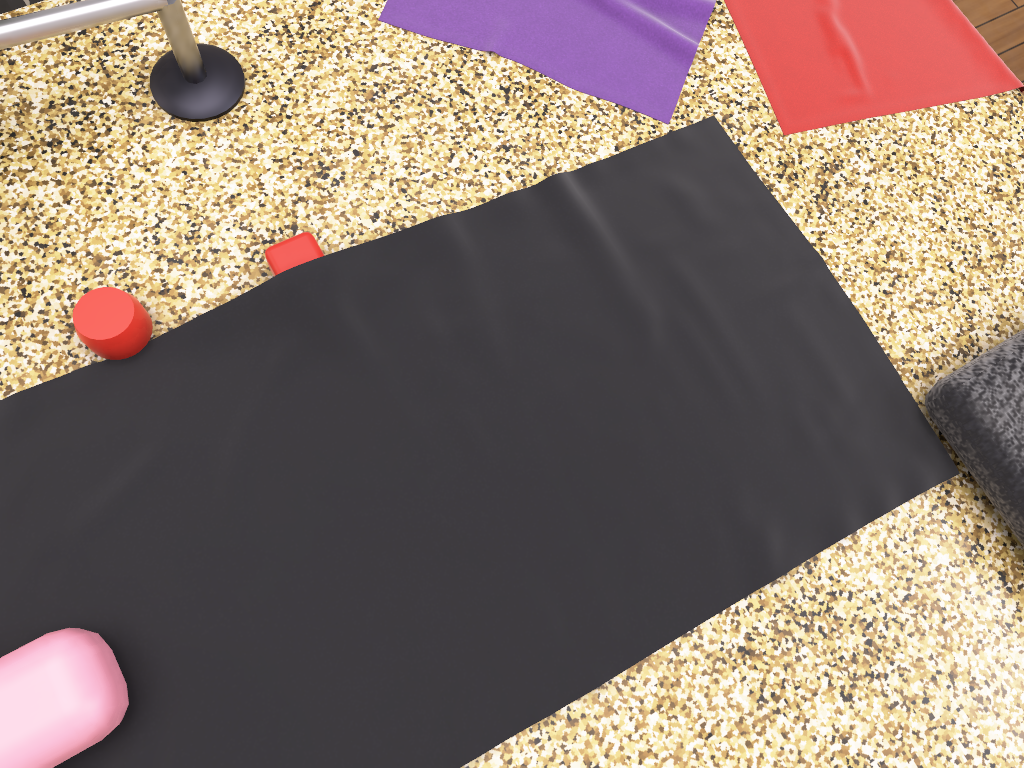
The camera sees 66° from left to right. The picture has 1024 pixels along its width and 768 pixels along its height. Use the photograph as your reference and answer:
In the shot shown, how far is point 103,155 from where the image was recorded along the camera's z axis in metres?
0.794

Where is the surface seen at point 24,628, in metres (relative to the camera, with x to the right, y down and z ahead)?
(-0.403, 0.202, 0.651)

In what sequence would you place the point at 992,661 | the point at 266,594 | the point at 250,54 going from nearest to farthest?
the point at 266,594 < the point at 992,661 < the point at 250,54

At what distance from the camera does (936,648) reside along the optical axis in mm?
737

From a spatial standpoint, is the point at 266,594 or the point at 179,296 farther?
the point at 179,296

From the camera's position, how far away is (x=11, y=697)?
22.21 inches

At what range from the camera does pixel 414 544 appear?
709 mm

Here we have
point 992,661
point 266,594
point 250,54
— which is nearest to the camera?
point 266,594

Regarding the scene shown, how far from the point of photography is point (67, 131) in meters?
0.798

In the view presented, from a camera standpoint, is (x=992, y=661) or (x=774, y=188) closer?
(x=992, y=661)

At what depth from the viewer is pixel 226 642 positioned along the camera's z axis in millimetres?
666

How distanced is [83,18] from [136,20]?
169 mm

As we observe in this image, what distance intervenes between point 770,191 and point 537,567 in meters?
0.491

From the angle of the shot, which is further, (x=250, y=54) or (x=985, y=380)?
(x=250, y=54)

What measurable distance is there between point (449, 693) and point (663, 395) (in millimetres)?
343

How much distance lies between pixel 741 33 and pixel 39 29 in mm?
739

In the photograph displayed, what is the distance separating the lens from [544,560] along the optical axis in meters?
0.717

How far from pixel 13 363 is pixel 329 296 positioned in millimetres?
290

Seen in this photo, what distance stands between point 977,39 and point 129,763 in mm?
1199

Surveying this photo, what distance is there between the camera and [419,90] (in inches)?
33.96

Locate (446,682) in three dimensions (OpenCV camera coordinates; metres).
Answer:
(-0.056, 0.256, 0.676)

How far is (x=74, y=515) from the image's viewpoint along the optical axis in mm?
683

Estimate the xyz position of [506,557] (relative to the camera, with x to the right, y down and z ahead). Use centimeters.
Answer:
(-0.5, 15.7, 71.4)
